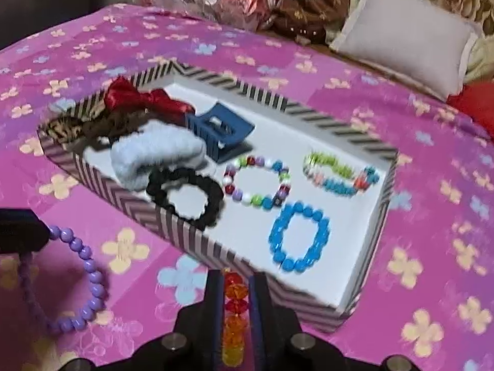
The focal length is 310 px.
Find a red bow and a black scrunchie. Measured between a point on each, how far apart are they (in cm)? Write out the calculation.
Red bow: pixel (122, 96), depth ~ 31.9 cm
Black scrunchie: pixel (182, 175), depth ~ 27.4 cm
Gap across the image ~ 12.1 cm
Depth gap = 31.9 - 27.4 = 4.5 cm
Total distance = sqrt(gap across the image**2 + depth gap**2) = sqrt(12.1**2 + 4.5**2) = 12.9 cm
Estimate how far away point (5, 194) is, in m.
0.256
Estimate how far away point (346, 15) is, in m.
0.797
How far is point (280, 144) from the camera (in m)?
0.351
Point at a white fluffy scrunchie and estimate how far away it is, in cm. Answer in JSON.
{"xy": [162, 145], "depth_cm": 26.8}
